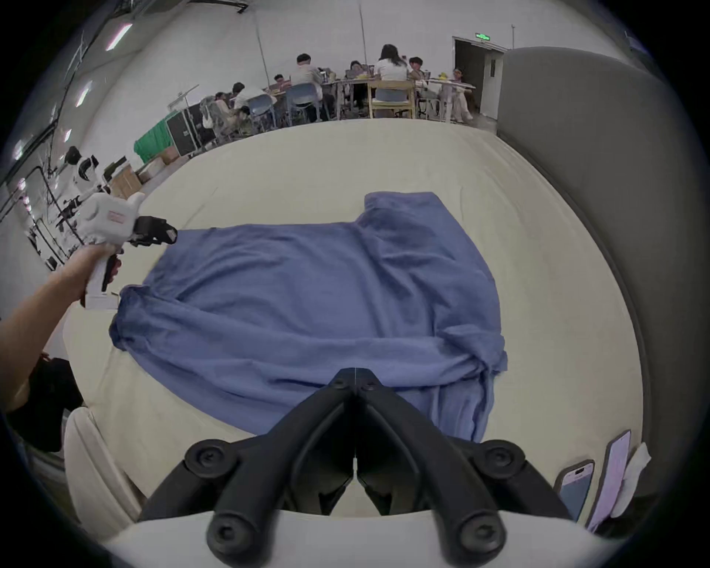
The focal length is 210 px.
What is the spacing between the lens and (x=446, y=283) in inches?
9.13

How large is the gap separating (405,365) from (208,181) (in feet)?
2.799

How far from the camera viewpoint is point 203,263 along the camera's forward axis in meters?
0.315

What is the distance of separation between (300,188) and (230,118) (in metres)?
3.697

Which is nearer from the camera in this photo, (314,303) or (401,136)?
(314,303)

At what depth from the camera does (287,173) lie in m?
0.494

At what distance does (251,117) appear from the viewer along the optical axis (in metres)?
2.460

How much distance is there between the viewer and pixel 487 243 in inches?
11.35

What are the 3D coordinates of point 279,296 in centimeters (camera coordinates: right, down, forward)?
(-9.9, 1.6, 26.2)

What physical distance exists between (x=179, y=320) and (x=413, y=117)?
9.697 ft

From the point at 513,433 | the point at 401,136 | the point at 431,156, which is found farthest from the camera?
the point at 401,136

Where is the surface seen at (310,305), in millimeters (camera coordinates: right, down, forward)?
(-53, 26, 250)

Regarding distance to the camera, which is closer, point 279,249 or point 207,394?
point 207,394

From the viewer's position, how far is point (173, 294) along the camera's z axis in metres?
0.280

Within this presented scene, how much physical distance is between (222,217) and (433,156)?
0.568 meters

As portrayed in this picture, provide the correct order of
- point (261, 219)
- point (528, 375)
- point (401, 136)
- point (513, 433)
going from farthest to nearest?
point (401, 136) → point (261, 219) → point (528, 375) → point (513, 433)

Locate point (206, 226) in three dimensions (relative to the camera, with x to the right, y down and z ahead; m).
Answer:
(-0.340, -0.132, 0.396)

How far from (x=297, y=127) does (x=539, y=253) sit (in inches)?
48.51

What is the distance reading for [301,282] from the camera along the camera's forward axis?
272 millimetres

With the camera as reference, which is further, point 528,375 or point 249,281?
point 249,281

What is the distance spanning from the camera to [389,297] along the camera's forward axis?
0.244 meters

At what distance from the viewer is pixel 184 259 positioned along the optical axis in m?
0.333

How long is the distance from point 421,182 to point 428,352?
0.360 metres
